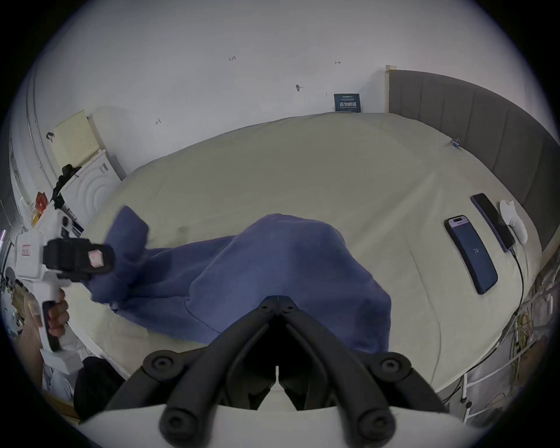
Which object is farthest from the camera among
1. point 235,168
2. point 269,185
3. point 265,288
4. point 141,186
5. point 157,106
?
point 157,106

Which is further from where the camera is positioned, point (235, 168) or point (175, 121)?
point (175, 121)

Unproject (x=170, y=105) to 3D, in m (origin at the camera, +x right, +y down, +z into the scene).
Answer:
(-0.734, -0.801, 0.758)

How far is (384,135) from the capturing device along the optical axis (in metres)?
0.448

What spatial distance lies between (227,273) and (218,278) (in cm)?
1.1

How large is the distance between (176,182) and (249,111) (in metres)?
0.698

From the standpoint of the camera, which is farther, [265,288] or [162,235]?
[162,235]

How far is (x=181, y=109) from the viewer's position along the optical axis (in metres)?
0.797

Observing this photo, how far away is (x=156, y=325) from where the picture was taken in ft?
0.481

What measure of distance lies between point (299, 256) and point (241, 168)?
377 mm

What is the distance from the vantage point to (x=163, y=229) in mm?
324

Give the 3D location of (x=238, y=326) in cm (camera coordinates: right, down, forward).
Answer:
(-2.0, 4.9, 6.8)

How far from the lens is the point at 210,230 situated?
0.946ft

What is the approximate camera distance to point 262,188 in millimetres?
349

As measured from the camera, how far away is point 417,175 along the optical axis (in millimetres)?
283

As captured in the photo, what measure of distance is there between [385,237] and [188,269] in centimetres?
27.6

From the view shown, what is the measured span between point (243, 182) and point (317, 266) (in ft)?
1.013

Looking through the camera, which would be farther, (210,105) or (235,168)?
(210,105)

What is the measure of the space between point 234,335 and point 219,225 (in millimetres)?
255

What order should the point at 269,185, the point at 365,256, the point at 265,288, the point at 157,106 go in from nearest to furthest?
the point at 265,288 → the point at 365,256 → the point at 269,185 → the point at 157,106

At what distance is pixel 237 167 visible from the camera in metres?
0.451

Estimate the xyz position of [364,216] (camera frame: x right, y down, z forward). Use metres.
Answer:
(0.136, -0.012, 0.247)

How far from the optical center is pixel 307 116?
2.643 feet
